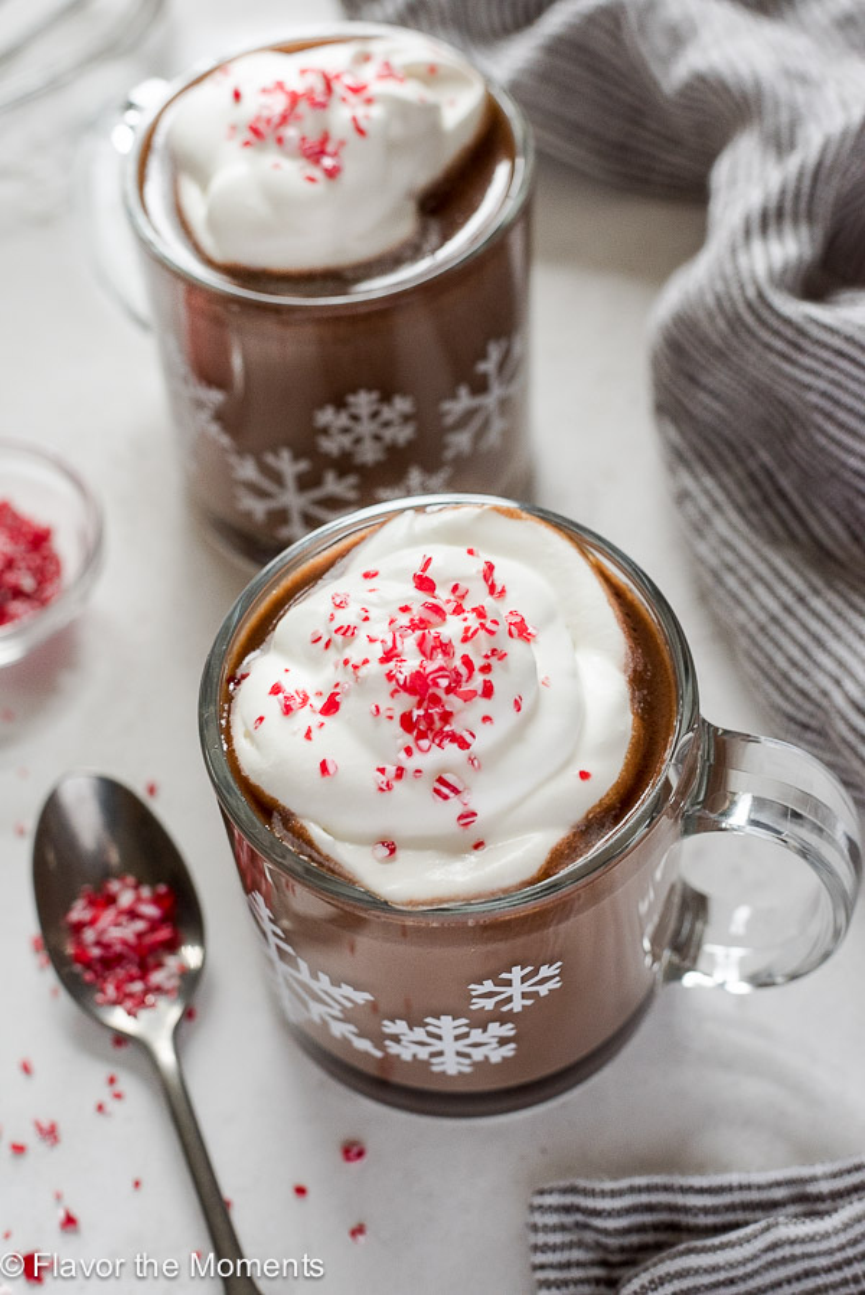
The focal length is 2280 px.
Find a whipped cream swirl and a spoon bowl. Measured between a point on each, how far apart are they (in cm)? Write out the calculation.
Whipped cream swirl: at (440, 705), depth: about 37.9 cm
Spoon bowl: at (97, 854), depth: about 45.8 cm
Gap in the image plane: about 7.6 cm
Depth gap = 45.8 - 37.9 = 7.9 cm
Straight-line distance = sqrt(gap in the image plane^2 + depth gap^2) = sqrt(7.6^2 + 7.9^2) = 11.0 cm
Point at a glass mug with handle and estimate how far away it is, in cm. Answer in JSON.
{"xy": [325, 274], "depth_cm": 45.4}
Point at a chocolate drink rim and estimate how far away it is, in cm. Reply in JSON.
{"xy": [446, 908], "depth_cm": 37.0}
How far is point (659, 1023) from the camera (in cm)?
44.5
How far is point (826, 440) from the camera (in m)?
0.477
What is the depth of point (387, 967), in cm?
38.7
